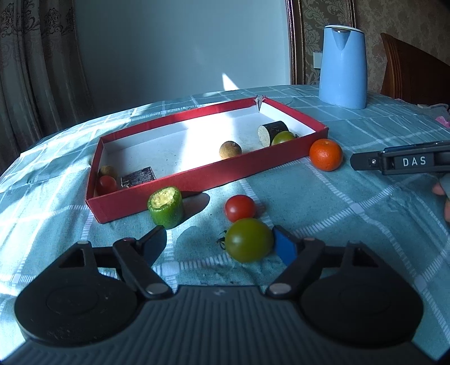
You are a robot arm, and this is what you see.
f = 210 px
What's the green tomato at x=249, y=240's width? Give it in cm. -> 3.3 centimetres.
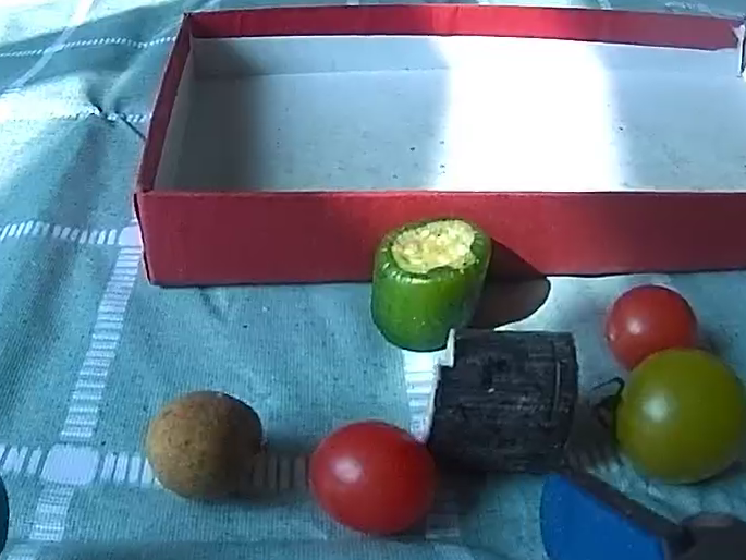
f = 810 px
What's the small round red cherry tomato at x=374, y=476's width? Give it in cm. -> 2.8 centimetres.
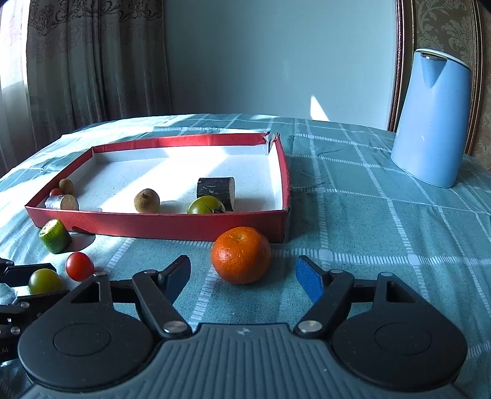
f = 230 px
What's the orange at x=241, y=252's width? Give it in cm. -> 4.3 centimetres.
